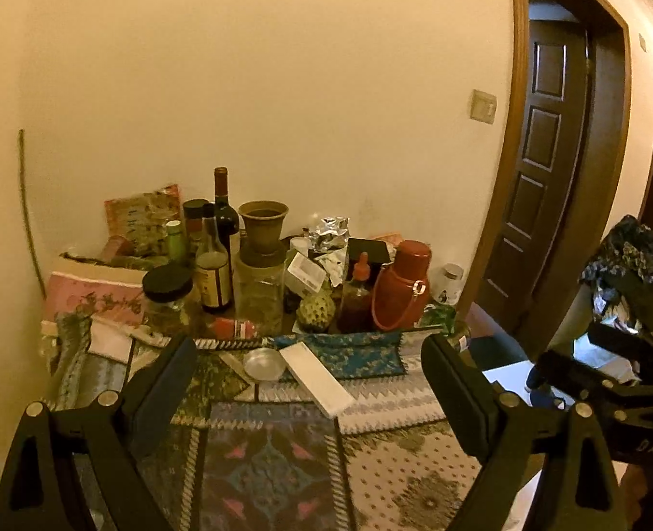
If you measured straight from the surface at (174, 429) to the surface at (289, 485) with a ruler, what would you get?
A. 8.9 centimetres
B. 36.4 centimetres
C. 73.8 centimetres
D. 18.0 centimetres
D

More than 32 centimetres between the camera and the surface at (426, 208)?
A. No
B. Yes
B

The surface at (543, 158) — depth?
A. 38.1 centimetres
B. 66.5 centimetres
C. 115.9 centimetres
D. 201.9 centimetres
C

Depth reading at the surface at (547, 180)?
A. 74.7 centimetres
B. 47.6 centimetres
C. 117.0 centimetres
C

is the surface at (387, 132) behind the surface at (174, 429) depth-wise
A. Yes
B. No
A

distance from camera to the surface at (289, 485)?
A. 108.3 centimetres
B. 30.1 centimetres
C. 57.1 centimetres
B

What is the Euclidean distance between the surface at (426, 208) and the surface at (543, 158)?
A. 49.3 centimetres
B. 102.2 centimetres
B

